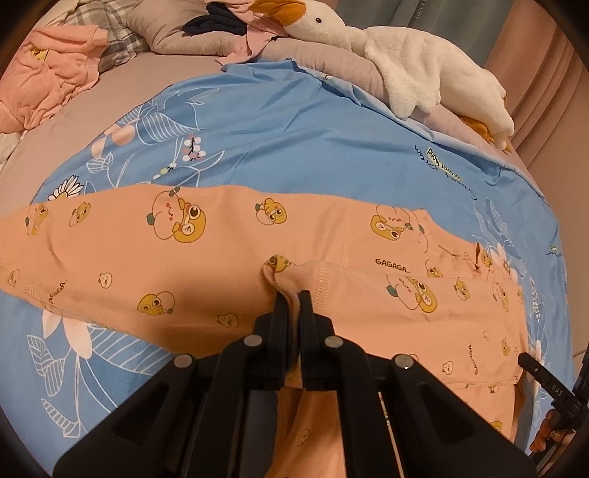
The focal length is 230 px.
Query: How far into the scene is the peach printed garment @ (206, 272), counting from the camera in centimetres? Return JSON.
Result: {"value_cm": 13.9}
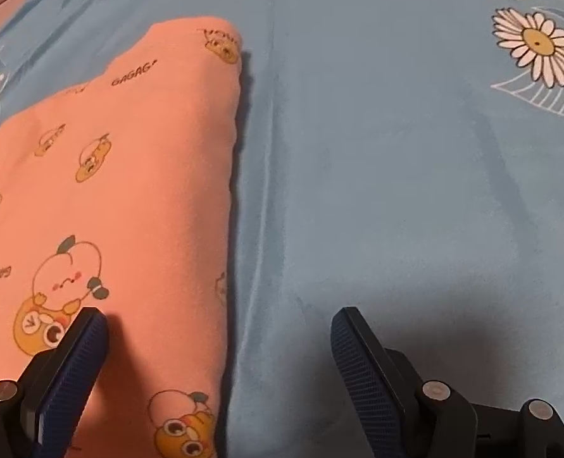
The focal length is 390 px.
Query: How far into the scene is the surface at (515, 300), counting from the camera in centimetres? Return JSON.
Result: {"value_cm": 12.4}
